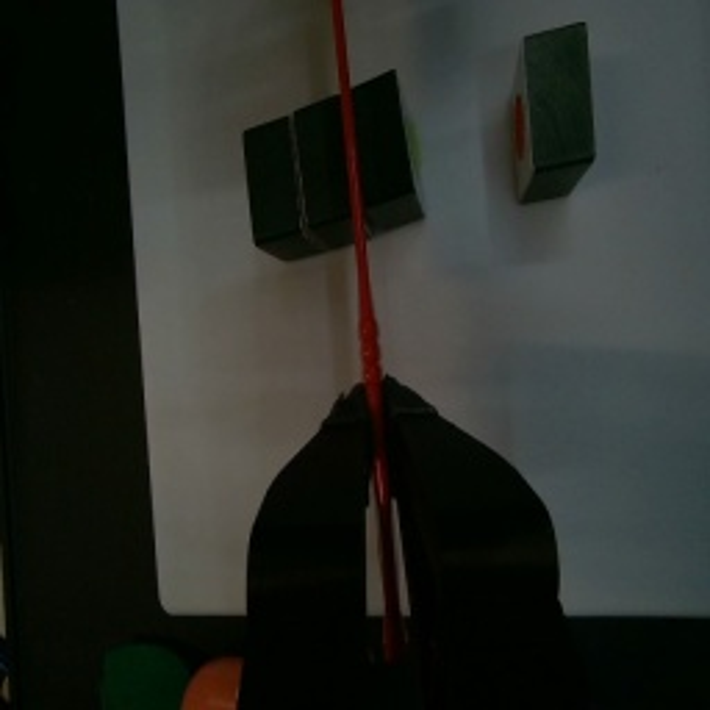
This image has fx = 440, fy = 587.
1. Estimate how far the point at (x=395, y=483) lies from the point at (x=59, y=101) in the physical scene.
~26.9cm.
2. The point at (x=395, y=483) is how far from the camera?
~11.4cm.
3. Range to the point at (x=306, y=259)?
~21.6cm.
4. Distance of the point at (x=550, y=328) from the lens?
~18.9cm.
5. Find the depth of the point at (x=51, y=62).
~25.4cm.
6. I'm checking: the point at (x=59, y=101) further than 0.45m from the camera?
No.
